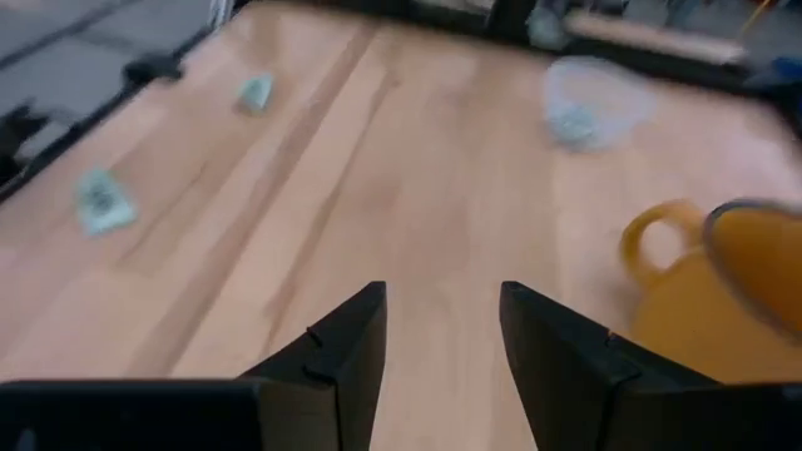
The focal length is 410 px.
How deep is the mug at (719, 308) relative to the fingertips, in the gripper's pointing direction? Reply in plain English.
Looks like 8.6 cm.
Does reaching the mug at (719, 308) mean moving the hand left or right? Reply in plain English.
From what I can see, right.
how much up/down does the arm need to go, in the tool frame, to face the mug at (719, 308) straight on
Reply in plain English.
Move 5.8 cm down.
